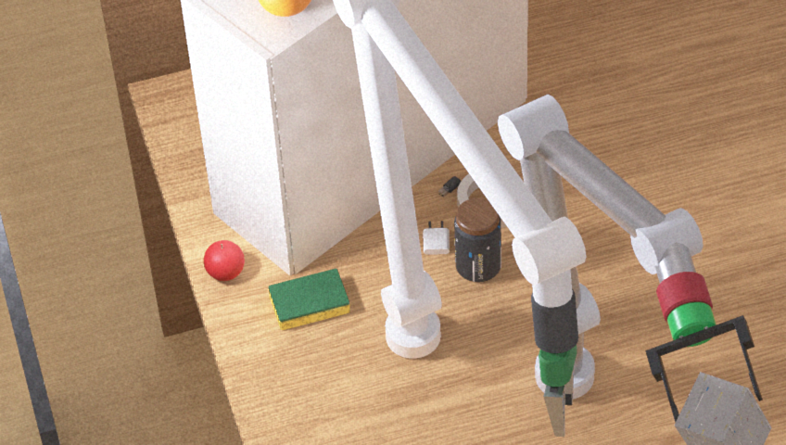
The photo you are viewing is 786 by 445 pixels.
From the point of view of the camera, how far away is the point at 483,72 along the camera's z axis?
11.888 ft

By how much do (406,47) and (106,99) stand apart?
80.32 inches

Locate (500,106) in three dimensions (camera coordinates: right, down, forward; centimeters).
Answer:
(17.3, -18.7, 372.1)

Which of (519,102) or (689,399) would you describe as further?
(519,102)

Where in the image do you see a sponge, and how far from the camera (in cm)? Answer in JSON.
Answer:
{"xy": [309, 298], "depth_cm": 348.8}

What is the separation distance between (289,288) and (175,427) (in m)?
0.925

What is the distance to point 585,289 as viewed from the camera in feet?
10.760

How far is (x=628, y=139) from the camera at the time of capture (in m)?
3.707

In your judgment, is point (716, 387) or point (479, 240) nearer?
point (716, 387)

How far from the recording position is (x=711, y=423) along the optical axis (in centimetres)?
286.9

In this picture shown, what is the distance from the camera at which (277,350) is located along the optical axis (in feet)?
11.356

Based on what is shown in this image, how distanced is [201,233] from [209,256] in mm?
104

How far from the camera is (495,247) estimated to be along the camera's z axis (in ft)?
11.413

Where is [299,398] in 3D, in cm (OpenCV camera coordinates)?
(-13.7, 25.8, 340.4)

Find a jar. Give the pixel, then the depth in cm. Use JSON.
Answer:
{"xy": [477, 240], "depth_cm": 344.8}

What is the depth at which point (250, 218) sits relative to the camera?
11.618ft

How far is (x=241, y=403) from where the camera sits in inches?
133.90

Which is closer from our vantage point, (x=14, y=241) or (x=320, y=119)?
(x=320, y=119)

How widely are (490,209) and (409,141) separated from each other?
7.85 inches
